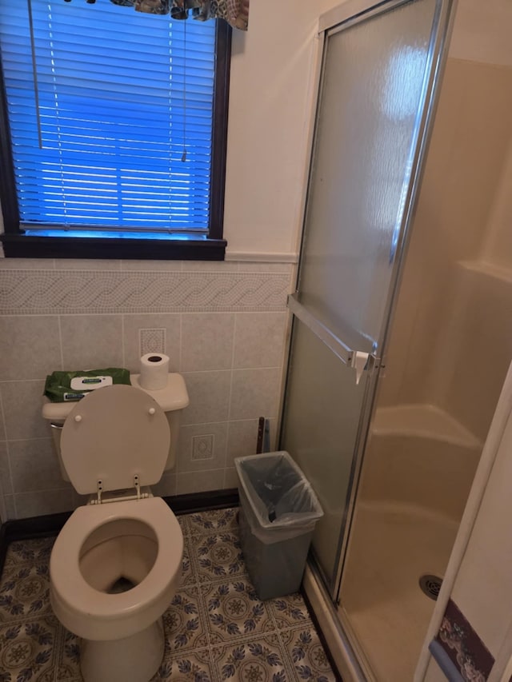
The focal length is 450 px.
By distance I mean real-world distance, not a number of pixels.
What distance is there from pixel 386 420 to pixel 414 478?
10.7 inches

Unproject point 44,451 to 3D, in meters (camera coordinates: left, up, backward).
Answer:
(0.83, -0.44, -1.78)

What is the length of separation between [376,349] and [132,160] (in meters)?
1.08

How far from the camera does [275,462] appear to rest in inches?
74.4

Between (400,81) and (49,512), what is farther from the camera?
(49,512)

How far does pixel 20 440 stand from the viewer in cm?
174

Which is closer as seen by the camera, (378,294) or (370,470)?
(378,294)

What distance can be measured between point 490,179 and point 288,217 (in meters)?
0.89

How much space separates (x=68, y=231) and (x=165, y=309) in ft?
1.44

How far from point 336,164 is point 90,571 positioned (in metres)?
1.60

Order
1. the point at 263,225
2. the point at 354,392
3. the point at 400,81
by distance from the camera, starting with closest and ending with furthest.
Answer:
the point at 400,81 → the point at 354,392 → the point at 263,225

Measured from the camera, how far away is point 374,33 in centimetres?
128

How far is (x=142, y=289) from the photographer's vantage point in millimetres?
1688

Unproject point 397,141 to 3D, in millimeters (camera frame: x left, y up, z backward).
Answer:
(-365, 514, -1162)

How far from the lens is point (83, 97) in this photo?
4.87 feet

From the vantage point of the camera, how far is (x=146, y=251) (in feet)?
5.34

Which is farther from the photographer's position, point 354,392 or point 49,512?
point 49,512

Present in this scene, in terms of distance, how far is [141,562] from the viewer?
158 centimetres

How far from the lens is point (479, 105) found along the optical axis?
1.78m

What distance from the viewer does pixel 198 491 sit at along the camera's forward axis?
2.08 m

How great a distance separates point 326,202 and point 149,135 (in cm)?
67

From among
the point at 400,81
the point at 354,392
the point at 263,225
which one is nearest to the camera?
the point at 400,81

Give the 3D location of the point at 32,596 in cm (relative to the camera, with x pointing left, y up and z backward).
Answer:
(81, -92, -163)
